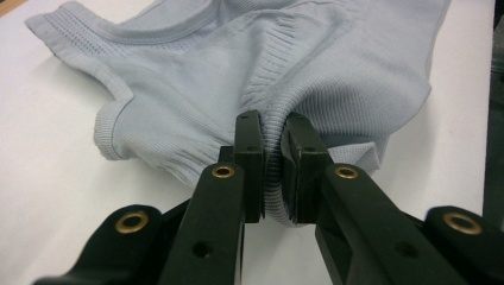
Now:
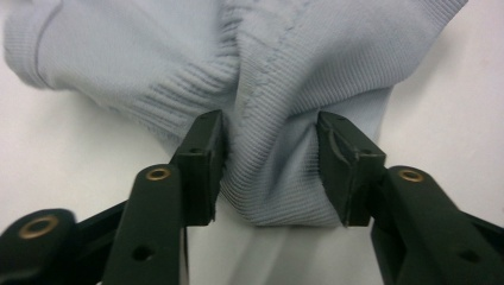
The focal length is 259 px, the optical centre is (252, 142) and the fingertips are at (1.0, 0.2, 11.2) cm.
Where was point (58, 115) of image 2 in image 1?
[123, 181]
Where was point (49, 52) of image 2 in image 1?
[120, 129]
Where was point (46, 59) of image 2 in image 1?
[118, 135]
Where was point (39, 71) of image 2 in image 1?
[113, 144]
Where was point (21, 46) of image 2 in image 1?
[104, 128]
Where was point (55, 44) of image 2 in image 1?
[125, 123]
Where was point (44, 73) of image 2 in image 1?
[116, 144]
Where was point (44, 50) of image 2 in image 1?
[118, 128]
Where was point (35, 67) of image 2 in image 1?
[111, 141]
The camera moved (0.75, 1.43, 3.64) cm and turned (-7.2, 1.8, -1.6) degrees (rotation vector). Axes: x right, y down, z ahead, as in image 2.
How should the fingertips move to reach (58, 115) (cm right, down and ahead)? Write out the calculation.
Same point in image 1: (123, 181)
Lens distortion: small
Without the rotation = (123, 181) rotated by (7.2, -1.8, 1.6) degrees = (113, 145)
Disparity in x = 113 - 58 = 55 px
Pixels from centre = 113 - 252 = -139 px
Depth = (focal length × move right - pixels from centre × move ahead) / disparity = (259 × 0.75 - (-139) × 3.64) / 55 = (194.25 - (-505.96)) / 55 = 700.21 / 55 = 12.7 cm
Right of the camera = (x - centre x) × depth / focal length = (58 - 252) × 12.7 / 259 = -9.5 cm
Down from the camera = (y - centre y) × depth / focal length = (115 - 142) × 12.7 / 259 = -1.3 cm
Offset = (right, down, depth) - fingertips = (-9.5, -1.3, 12.7) - (1.0, 0.2, 11.2) = (-10.5, -1.5, 1.5) cm
Between the fingers? no
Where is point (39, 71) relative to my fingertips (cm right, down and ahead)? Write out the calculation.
Same point in image 1: (113, 144)
Lens distortion: small
Without the rotation = (113, 144) rotated by (7.2, -1.8, 1.6) degrees = (102, 107)
Disparity in x = 102 - 39 = 63 px
Pixels from centre = 102 - 252 = -150 px
Depth = (focal length × move right - pixels from centre × move ahead) / disparity = (259 × 0.75 - (-150) × 3.64) / 63 = (194.25 - (-546)) / 63 = 740.25 / 63 = 11.8 cm
Right of the camera = (x - centre x) × depth / focal length = (39 - 252) × 11.8 / 259 = -9.7 cm
Down from the camera = (y - centre y) × depth / focal length = (71 - 142) × 11.8 / 259 = -3.2 cm
Offset = (right, down, depth) - fingertips = (-9.7, -3.2, 11.8) - (1.0, 0.2, 11.2) = (-10.7, -3.4, 0.6) cm
Between the fingers? no
